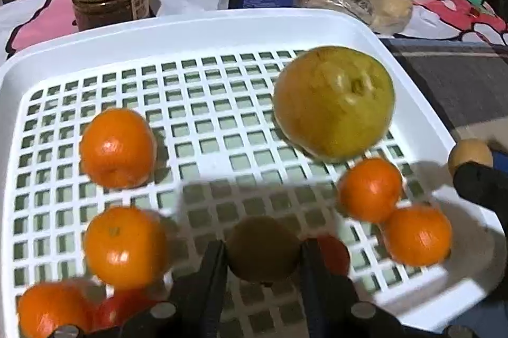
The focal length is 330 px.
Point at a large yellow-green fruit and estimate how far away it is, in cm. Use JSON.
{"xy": [335, 95], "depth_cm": 15.3}
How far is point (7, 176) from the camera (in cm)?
16.5
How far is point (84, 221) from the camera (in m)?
0.160
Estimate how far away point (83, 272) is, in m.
0.145
